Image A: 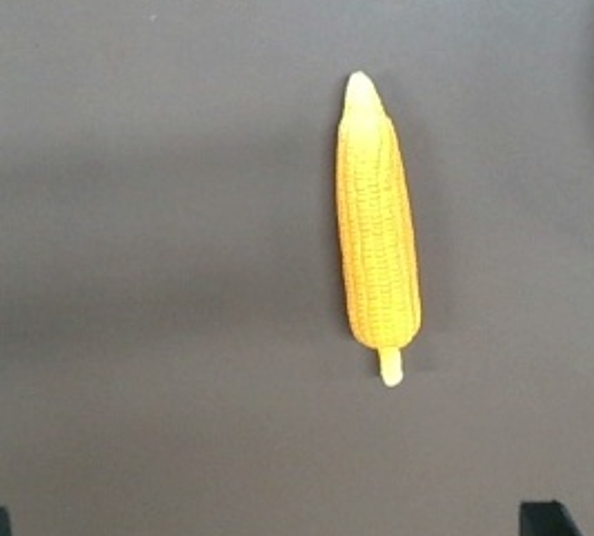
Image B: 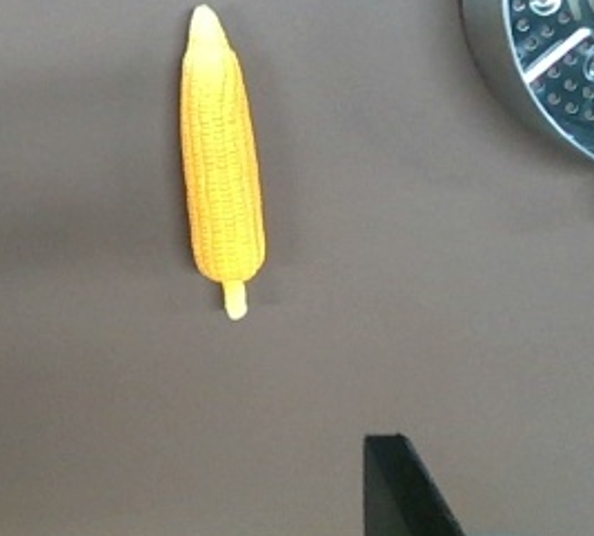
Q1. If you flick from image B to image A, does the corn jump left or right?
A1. right

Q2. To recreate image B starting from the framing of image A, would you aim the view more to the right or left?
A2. right

